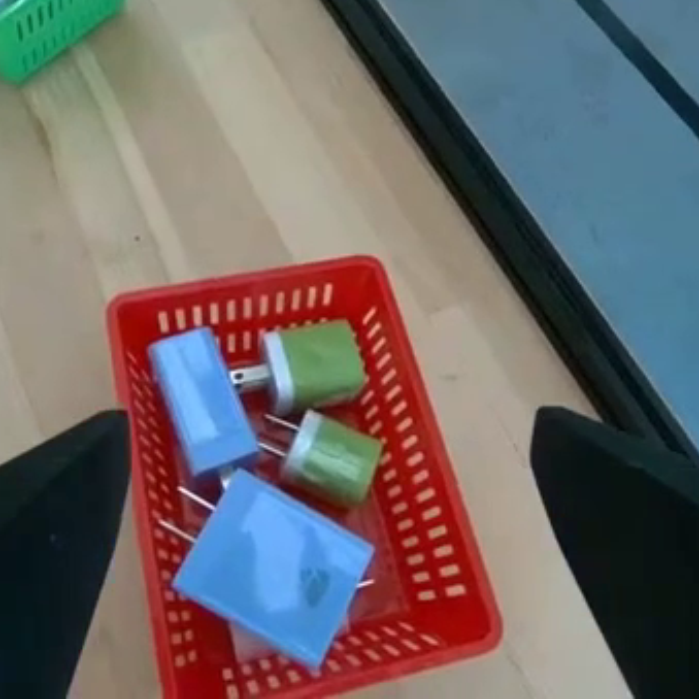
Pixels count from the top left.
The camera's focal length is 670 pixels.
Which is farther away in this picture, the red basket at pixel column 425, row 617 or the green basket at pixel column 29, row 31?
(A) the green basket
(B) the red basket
(A)
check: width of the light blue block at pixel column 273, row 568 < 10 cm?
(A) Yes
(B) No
(A)
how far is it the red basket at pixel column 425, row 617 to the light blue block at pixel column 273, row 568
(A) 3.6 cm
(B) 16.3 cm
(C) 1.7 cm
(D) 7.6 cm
(D)
